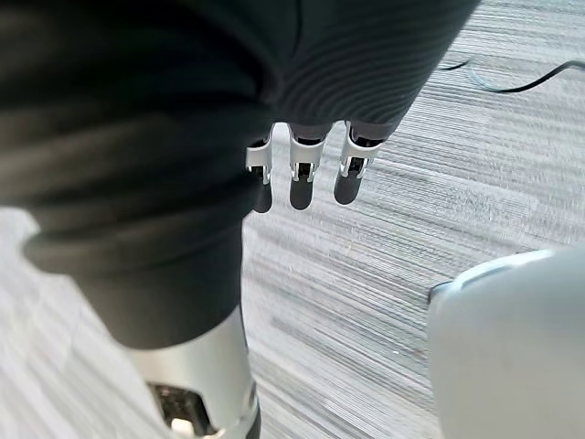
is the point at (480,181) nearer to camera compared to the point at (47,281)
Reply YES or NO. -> YES
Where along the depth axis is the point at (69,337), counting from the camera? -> 95.1 cm
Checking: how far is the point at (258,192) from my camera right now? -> 6.8 cm
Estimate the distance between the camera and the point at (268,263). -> 61.9 cm
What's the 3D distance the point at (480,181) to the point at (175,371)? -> 56.2 cm
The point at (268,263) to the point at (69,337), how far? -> 83.6 cm
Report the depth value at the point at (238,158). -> 5.9 cm
